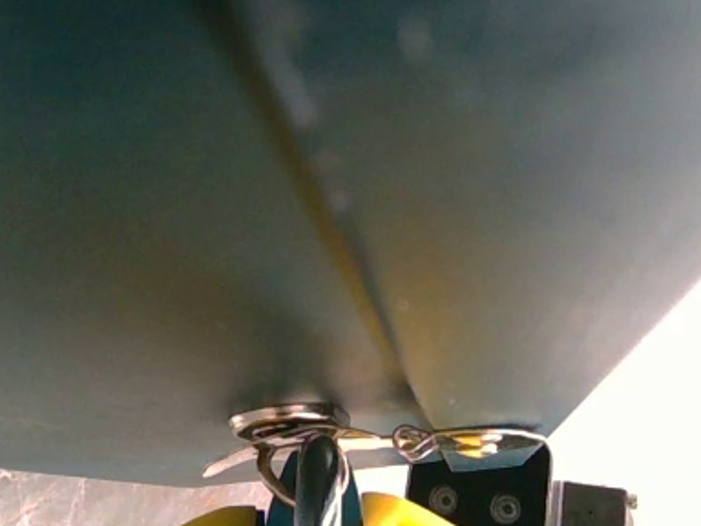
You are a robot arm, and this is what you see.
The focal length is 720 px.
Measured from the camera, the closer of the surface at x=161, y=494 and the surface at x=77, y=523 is the surface at x=77, y=523.
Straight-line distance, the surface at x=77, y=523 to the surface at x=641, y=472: 0.54 metres.
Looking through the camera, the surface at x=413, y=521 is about 0.08 metres away.
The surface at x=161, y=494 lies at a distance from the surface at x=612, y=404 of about 0.49 metres.
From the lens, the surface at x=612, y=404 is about 0.64 metres away.
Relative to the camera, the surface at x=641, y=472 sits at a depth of 0.62 metres.
